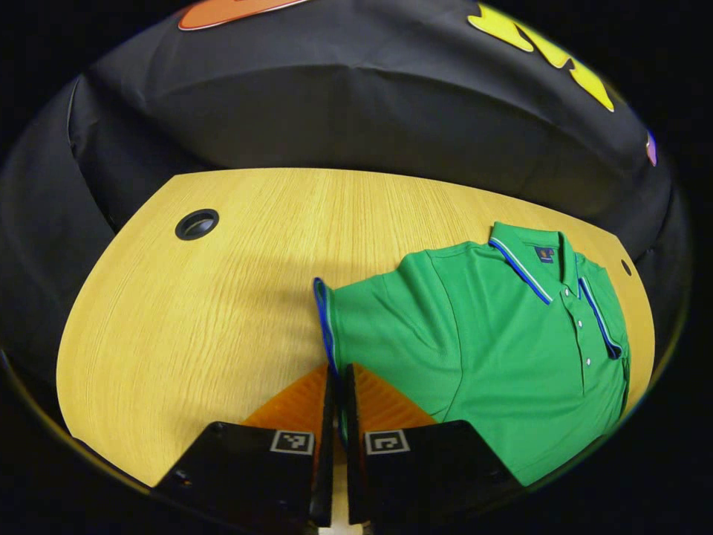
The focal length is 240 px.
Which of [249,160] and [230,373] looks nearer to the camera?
[230,373]

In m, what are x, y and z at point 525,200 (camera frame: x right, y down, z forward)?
(0.310, -0.138, 0.337)

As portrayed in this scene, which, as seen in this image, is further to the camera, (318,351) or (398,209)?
(398,209)

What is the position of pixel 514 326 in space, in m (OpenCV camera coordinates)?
(0.136, 0.056, 0.165)

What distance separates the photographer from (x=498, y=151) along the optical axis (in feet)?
0.865

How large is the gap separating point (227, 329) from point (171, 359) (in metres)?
0.054

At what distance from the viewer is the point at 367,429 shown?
7.4 centimetres

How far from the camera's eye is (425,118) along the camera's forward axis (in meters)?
0.239

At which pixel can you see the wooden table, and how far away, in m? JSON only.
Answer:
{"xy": [206, 312], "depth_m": 0.148}

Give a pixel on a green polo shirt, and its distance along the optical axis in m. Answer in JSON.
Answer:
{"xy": [503, 334], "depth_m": 0.160}

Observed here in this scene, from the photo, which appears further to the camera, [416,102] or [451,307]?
[416,102]

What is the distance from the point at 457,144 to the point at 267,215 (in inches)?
10.70

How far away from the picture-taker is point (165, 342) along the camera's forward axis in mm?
125

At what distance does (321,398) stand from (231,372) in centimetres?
7.0

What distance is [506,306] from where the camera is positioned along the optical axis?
0.584ft

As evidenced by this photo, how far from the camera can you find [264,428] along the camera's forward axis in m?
0.063

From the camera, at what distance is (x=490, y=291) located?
188mm

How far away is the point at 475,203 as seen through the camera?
0.939 ft

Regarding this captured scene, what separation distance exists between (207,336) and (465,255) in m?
0.232
